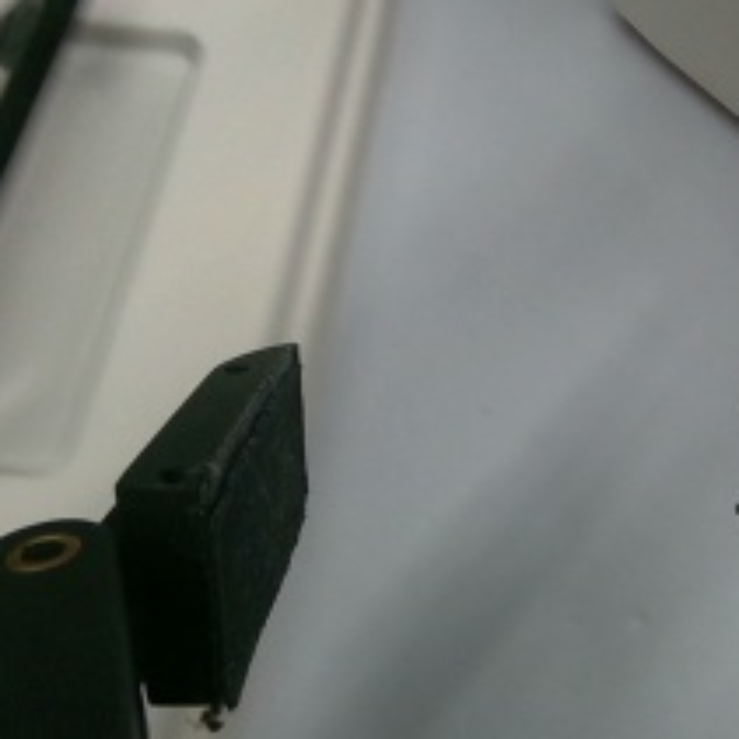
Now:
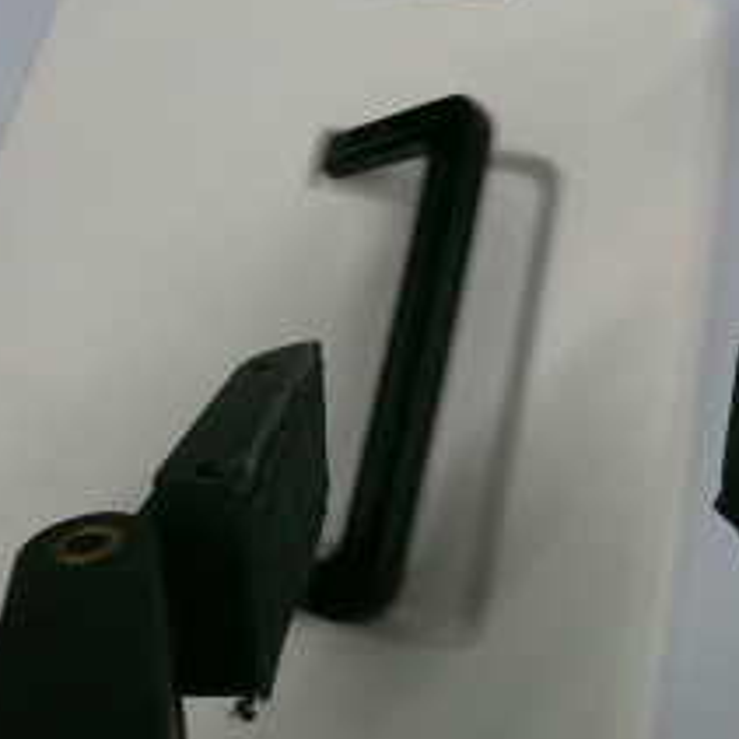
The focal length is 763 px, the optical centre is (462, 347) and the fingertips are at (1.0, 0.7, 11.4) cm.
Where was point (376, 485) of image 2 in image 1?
out of view
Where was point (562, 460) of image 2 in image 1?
[167, 333]
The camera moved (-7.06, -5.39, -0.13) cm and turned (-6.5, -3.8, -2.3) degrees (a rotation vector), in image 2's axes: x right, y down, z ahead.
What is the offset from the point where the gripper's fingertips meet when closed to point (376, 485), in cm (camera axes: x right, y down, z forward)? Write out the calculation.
Match in image 1: out of view, so can't triangulate
Depth ≈ 14.5 cm
Right of the camera = (x - centre x) × depth / focal length = (376 - 462) × 14.5 / 763 = -1.6 cm
Down from the camera = (y - centre y) × depth / focal length = (485 - 347) × 14.5 / 763 = 2.6 cm
Offset = (right, down, depth) - fingertips = (-1.6, 2.6, 14.5) - (1.0, 0.7, 11.4) = (-2.6, 1.9, 3.1) cm
If I closed now, would that point be between the fingertips? no
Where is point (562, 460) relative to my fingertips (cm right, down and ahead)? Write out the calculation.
Match in image 1: (167, 333)
Lens distortion: small
Without the rotation = (167, 333) rotated by (6.5, 3.8, 2.3) degrees = (224, 236)
Shift in x = 224 - 562 = -338 px
Pixels from centre = 224 - 462 = -238 px
Depth = (focal length × move right - pixels from centre × move ahead) / shift = (763 × (-7.06) - (-238) × (-0.13)) / (-338) = (-5386.78 - 30.94) / (-338) = -5417.72 / (-338) = 16.0 cm
Right of the camera = (x - centre x) × depth / focal length = (562 - 462) × 16.0 / 763 = 2.1 cm
Down from the camera = (y - centre y) × depth / focal length = (460 - 347) × 16.0 / 763 = 2.4 cm
Offset = (right, down, depth) - fingertips = (2.1, 2.4, 16.0) - (1.0, 0.7, 11.4) = (1.1, 1.7, 4.6) cm
If I closed now, would that point be between the fingertips? no
